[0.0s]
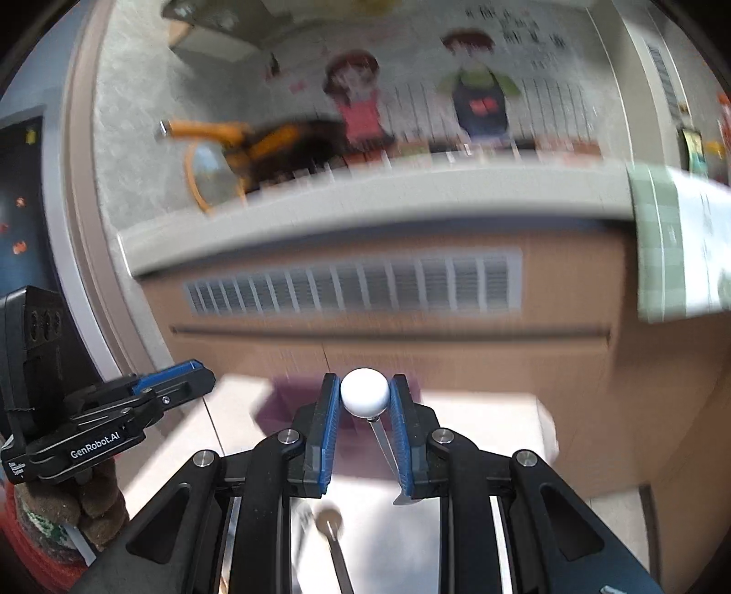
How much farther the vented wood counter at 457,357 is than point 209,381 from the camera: 0.200 meters.
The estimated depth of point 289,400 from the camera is 0.350 meters.
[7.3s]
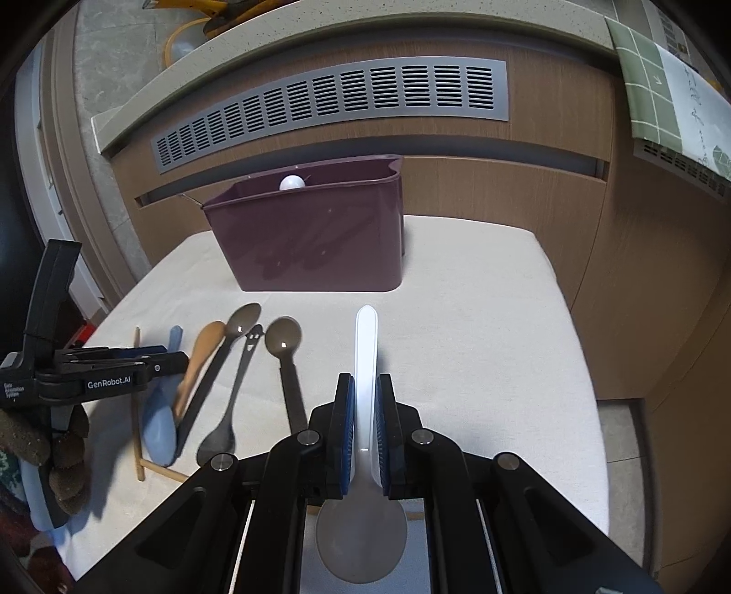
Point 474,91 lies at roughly 0.234 meters from the camera.
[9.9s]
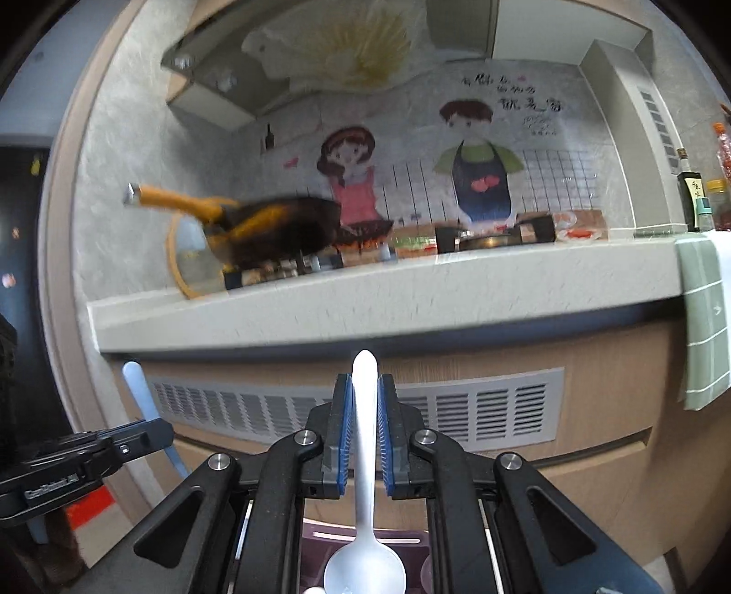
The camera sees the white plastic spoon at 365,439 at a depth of 0.118 meters.
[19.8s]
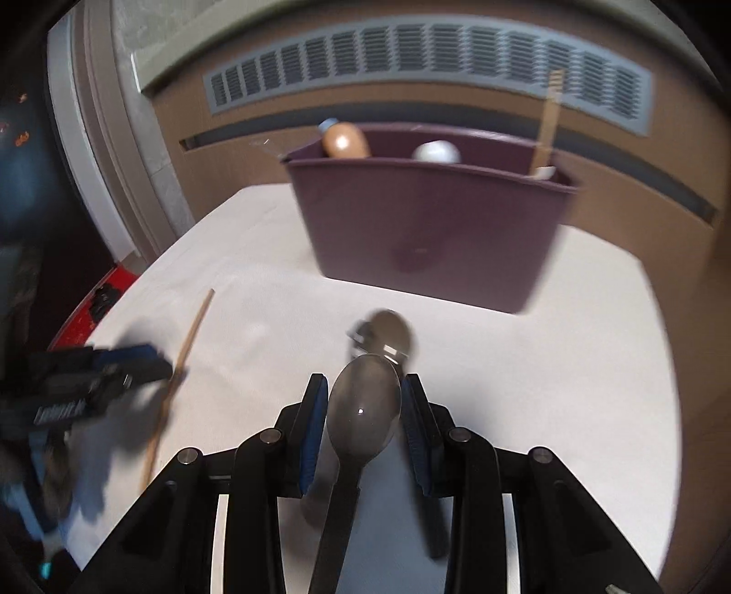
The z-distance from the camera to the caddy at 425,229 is 0.167 meters.
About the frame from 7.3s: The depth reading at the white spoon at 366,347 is 0.146 meters.
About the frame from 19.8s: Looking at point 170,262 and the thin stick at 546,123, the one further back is point 170,262.
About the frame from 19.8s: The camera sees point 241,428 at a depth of 0.153 meters.
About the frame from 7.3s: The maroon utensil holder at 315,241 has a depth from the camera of 0.231 meters.
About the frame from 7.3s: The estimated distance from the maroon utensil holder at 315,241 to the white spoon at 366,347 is 0.122 meters.
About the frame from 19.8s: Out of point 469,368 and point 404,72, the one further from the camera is point 404,72.
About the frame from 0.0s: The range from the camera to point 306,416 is 0.096 meters.
